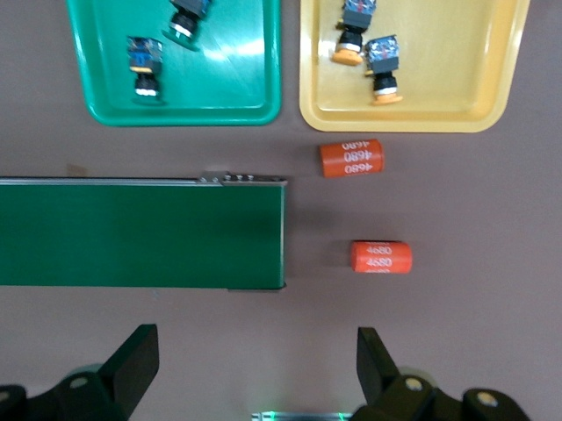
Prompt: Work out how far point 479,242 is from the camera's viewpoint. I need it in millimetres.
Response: Approximately 528 mm

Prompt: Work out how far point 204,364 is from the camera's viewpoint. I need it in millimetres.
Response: Approximately 615 mm

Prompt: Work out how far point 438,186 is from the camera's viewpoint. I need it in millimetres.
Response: Approximately 497 mm

